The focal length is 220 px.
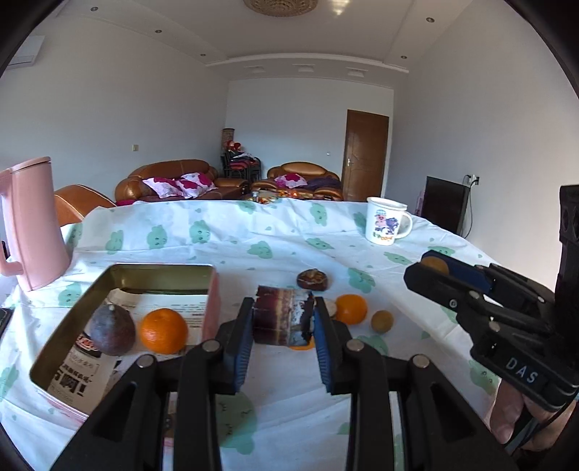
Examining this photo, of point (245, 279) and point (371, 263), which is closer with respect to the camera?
point (245, 279)

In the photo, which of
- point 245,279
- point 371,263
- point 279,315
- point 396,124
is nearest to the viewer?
point 279,315

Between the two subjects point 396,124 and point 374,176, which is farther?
point 374,176

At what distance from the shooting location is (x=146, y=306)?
0.743ft

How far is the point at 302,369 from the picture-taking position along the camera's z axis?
17.6 cm

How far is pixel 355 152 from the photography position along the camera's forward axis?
399.1cm

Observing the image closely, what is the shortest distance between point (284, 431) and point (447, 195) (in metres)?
1.98

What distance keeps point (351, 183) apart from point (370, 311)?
14.400 feet

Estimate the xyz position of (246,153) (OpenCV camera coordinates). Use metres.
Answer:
(-0.785, -2.016, 4.383)

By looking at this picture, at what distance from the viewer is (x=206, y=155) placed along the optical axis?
12.514 ft

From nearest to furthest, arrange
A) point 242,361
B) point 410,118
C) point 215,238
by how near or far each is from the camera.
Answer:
point 242,361 → point 215,238 → point 410,118

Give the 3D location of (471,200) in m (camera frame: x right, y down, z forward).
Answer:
(1.415, -0.354, 1.189)

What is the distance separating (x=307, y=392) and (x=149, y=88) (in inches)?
138.36

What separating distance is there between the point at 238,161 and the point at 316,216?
3.92m

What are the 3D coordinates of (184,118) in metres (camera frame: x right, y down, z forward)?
(-1.644, -2.159, 2.964)

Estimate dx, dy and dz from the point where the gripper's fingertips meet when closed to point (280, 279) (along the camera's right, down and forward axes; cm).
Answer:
(-0.3, 1.1, 18.8)

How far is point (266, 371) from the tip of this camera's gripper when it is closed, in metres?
0.09

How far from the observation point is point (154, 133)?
2444 millimetres

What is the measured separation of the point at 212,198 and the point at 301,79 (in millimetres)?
3246

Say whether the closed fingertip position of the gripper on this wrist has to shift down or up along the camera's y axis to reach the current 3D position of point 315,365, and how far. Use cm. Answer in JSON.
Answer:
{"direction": "down", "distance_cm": 7.3}

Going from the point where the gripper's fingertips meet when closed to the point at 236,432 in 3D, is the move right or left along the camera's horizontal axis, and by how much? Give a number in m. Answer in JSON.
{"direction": "left", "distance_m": 0.033}

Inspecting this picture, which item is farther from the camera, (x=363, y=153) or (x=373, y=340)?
(x=363, y=153)

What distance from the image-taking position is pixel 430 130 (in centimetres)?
204.0

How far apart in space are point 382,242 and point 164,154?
10.984 ft

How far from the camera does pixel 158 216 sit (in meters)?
0.42

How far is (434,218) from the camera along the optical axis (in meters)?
1.68

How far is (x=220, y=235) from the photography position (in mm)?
438
